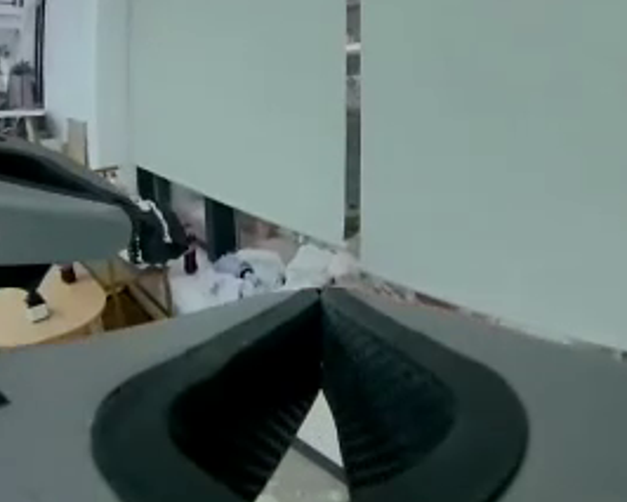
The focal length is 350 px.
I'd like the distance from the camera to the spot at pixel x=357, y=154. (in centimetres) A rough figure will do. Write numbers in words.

Ninety-eight centimetres.

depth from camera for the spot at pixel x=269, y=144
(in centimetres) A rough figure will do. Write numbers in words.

One hundred nineteen centimetres.

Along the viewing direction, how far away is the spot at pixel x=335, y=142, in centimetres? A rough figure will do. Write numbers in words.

One hundred centimetres.

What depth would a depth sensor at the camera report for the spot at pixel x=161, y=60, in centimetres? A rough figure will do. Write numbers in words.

One hundred fifty-five centimetres.

